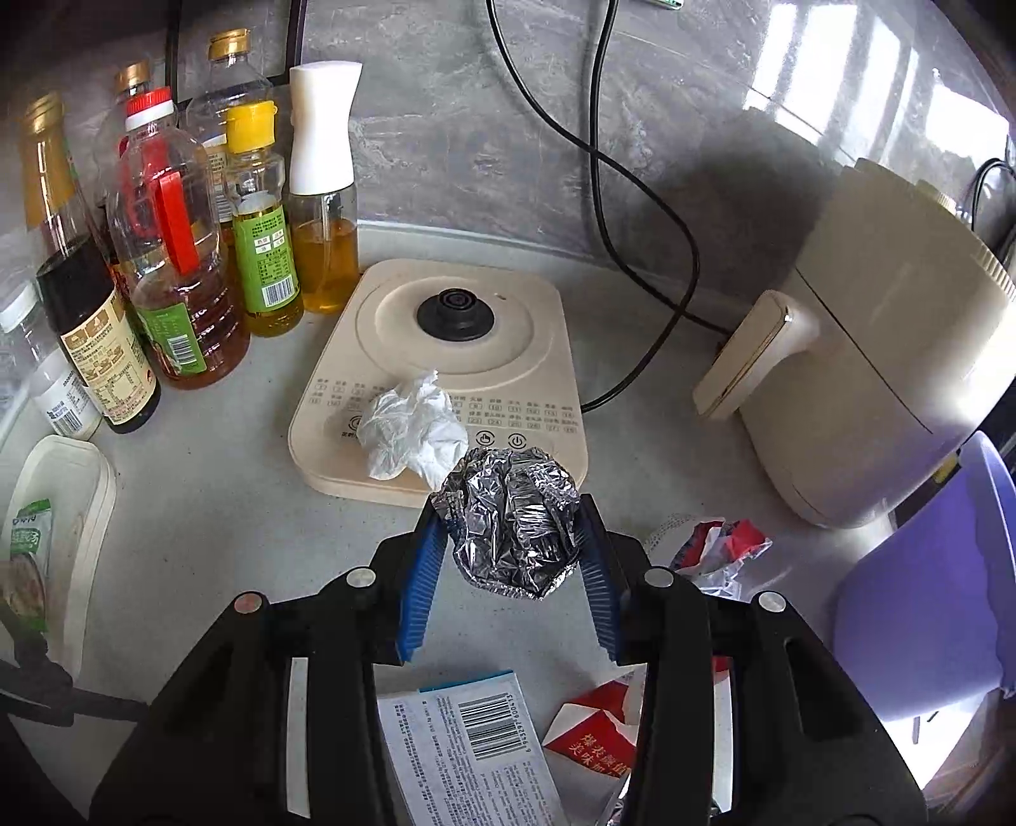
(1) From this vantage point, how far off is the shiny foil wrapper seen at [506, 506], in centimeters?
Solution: That's 11.5 centimeters.
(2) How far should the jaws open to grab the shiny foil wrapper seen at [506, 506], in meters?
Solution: 0.039 meters
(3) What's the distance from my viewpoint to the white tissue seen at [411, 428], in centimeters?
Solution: 18.0 centimeters or so.
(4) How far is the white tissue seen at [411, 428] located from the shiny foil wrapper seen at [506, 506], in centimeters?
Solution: 8.1 centimeters
